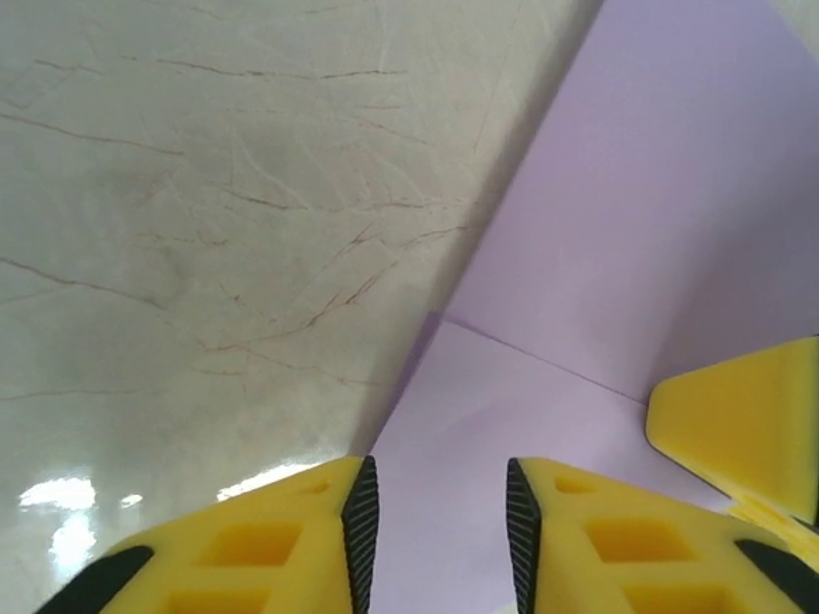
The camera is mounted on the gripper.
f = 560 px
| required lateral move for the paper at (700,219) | Right |
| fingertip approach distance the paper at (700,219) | 6.9 cm |
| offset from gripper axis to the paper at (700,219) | Right: 6.9 cm, then up: 2.2 cm |
